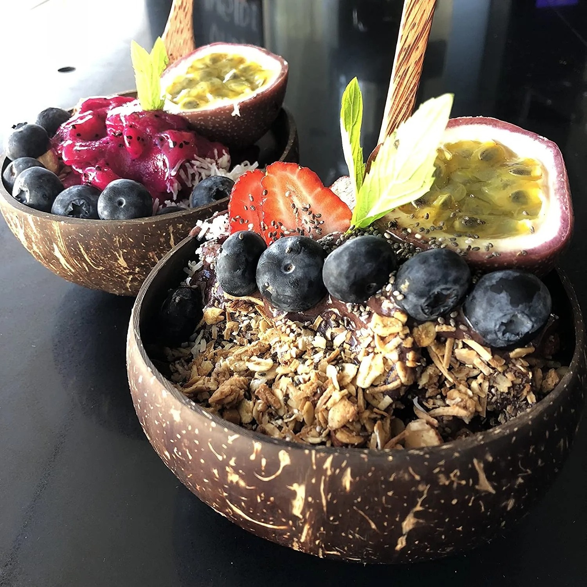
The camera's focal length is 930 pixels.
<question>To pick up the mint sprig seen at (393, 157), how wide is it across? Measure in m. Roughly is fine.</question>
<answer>I'd estimate 0.03 metres.</answer>
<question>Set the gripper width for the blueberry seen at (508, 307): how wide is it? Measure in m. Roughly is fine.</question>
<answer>I'd estimate 0.02 metres.</answer>
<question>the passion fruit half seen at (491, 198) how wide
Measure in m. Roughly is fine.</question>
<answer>The passion fruit half seen at (491, 198): about 0.05 metres.</answer>
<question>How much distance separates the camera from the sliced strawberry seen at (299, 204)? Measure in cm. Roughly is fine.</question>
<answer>Somewhere near 28 centimetres.</answer>
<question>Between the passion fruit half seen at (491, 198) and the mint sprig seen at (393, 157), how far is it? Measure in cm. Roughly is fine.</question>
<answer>It's about 4 centimetres.</answer>
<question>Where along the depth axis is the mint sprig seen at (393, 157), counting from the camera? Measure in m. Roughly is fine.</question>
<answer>Roughly 0.24 metres.</answer>
